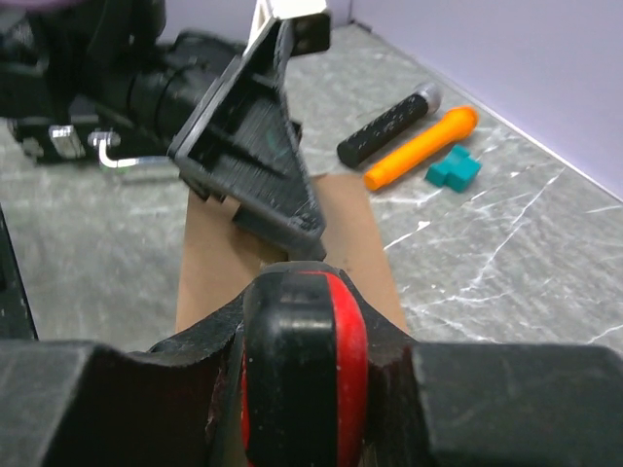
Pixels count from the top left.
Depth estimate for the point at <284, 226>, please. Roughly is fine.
20 centimeters
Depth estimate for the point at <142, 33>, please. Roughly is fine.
24 centimeters
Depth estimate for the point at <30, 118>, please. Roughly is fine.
25 centimeters
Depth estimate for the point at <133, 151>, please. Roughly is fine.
48 centimeters
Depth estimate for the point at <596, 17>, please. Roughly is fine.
51 centimeters
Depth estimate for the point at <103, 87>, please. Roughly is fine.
25 centimeters
